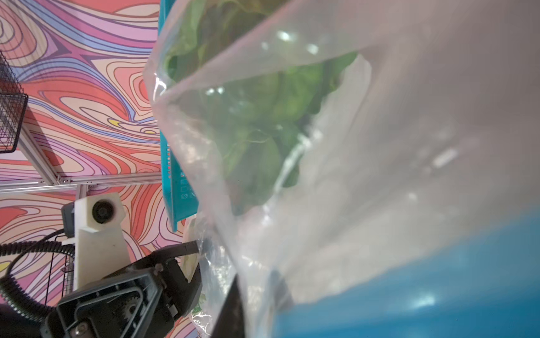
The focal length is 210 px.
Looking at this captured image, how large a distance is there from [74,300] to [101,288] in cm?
2.6

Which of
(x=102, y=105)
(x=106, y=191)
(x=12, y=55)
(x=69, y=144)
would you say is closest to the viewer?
(x=12, y=55)

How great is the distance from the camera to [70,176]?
0.77 m

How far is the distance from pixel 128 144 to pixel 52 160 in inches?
9.75

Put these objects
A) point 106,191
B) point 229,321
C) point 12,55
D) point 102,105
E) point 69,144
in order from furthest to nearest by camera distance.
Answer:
point 106,191 > point 69,144 > point 102,105 > point 12,55 > point 229,321

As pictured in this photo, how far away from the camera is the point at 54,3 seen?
372 mm

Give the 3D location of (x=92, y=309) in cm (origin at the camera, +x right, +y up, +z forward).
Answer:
(-13.3, -9.8, 15.3)

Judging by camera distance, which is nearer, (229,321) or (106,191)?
(229,321)

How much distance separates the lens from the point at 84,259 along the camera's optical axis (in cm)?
18.7

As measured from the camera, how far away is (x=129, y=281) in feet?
0.49

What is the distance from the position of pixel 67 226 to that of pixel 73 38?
17.79 inches

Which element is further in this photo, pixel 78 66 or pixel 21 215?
pixel 21 215

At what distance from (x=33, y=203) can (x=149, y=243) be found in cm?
40.8

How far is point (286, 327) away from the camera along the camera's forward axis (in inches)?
2.58

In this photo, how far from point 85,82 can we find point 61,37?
4.30 inches

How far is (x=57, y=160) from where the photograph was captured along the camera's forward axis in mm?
688

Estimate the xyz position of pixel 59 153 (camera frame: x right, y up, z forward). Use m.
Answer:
(-0.708, 0.050, 0.665)

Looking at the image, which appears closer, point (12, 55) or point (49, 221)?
point (12, 55)

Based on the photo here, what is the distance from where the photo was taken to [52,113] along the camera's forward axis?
54.8cm

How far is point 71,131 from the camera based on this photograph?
24.14 inches

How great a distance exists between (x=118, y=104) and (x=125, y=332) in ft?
2.07

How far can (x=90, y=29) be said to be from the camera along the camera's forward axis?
1.387 ft

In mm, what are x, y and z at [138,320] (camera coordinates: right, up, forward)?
(-94, -100, 148)
